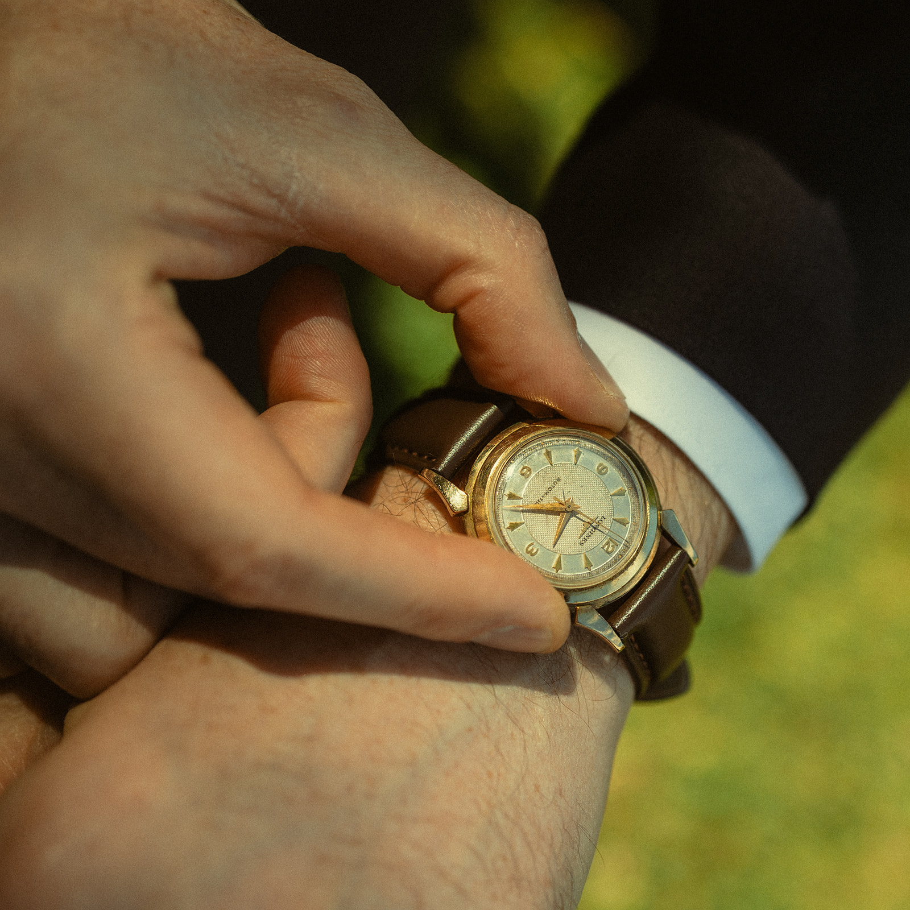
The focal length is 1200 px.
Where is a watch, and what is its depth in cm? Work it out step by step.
Location: (563, 518)
Edge pixels: (427, 393), (691, 636)
Span in pixels = sqrt((691 - 427)**2 + (636 - 393)**2) = 359 px
Real span ~ 6.0 cm
Distance = focal length * real span / span in pixels = 1200 * 6.0 / 359 = 20.1 cm
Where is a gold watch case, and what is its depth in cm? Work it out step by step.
Location: (567, 507)
Edge pixels: (483, 449), (649, 565)
Span in pixels = sqrt((649 - 483)**2 + (565 - 449)**2) = 203 px
Real span ~ 3.3 cm
Distance = focal length * real span / span in pixels = 1200 * 3.3 / 203 = 19.5 cm
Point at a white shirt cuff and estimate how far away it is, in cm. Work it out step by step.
Location: (703, 432)
Edge pixels: (577, 303), (786, 529)
Span in pixels = sqrt((786 - 577)**2 + (529 - 303)**2) = 308 px
Real span ~ 5.6 cm
Distance = focal length * real span / span in pixels = 1200 * 5.6 / 308 = 21.8 cm
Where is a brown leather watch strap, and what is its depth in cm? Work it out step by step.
Location: (629, 617)
Edge pixels: (413, 401), (689, 677)
Span in pixels = sqrt((689 - 413)**2 + (677 - 401)**2) = 390 px
Real span ~ 6.6 cm
Distance = focal length * real span / span in pixels = 1200 * 6.6 / 390 = 20.3 cm
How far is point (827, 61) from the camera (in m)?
0.217
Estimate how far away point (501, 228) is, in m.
0.182
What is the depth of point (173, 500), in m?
0.155
